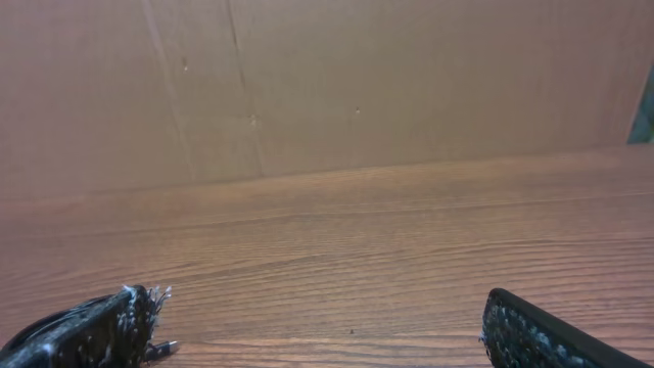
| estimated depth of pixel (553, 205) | 44.1 cm. |
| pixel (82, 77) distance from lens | 59.6 cm. |
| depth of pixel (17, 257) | 49.7 cm. |
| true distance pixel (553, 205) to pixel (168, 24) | 65.1 cm. |
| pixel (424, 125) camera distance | 59.5 cm. |
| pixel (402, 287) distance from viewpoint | 34.5 cm. |
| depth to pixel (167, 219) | 54.5 cm. |
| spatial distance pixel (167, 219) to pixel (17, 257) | 21.6 cm. |
